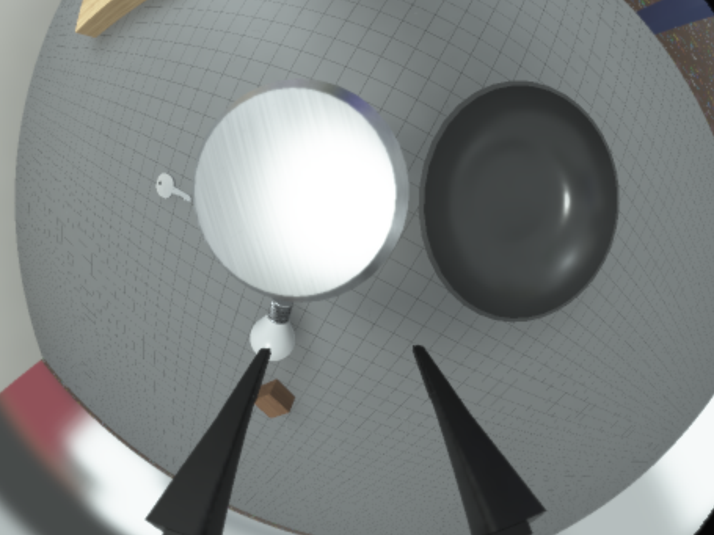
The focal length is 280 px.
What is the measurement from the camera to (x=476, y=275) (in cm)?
18.2

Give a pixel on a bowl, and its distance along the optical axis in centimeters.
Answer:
[518,201], 17.3 centimeters

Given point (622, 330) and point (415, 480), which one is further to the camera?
point (415, 480)

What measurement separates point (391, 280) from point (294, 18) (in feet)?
0.708

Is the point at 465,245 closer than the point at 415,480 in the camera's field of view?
Yes

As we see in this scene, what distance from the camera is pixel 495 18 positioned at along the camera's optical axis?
12.8 centimetres

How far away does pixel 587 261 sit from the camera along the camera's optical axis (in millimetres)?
155

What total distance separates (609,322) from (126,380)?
649mm

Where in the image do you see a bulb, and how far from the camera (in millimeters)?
(275, 330), 195 millimeters

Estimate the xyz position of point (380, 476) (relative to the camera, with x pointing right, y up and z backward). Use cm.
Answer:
(3.6, -28.8, -30.6)

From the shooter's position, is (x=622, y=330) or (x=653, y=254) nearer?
(x=653, y=254)

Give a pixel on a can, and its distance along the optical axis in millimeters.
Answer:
[300,190], 68 millimeters

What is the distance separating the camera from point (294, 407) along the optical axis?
26.4cm

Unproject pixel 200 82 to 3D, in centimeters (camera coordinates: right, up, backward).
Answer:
(-12.5, 14.9, -16.1)

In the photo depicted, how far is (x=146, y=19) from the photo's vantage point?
0.133m

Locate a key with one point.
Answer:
(170, 187)

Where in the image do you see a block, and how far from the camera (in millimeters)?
(275,399), 231 millimeters

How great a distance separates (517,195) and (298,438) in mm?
337

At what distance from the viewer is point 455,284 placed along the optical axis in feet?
0.551

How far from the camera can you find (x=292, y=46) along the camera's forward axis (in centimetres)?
15.0

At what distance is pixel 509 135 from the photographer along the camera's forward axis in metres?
0.155

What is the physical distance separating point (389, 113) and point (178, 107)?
0.174 m
